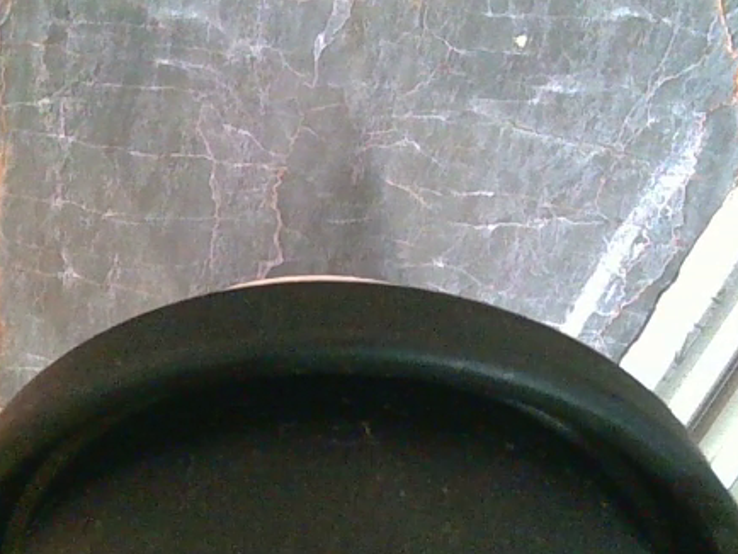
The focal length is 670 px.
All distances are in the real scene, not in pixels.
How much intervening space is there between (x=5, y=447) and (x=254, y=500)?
28mm

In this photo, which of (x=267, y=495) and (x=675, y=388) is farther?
(x=675, y=388)

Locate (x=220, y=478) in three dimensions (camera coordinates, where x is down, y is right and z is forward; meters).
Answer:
(0.019, -0.014, 0.063)

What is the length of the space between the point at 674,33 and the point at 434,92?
6.9 centimetres

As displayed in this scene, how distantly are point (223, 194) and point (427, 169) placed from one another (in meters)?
0.060

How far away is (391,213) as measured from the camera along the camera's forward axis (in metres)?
0.198

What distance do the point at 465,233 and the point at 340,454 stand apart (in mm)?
142

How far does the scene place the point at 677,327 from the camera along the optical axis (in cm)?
20.7

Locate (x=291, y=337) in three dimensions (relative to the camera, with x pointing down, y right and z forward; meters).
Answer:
(0.006, -0.008, 0.067)

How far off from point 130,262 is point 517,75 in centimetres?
12.5

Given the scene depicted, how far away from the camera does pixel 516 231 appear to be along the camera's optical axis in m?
0.200

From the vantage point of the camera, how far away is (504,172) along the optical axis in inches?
7.80

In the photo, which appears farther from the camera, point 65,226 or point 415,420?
point 65,226

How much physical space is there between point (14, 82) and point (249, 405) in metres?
0.164

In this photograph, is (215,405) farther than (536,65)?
No

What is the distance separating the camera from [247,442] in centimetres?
6.6

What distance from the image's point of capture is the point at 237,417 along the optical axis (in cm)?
6.9

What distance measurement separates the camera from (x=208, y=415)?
0.070 m

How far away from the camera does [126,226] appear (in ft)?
0.639

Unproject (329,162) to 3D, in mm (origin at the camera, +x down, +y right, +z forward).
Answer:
(-33, -12, 196)

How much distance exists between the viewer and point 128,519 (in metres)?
0.061
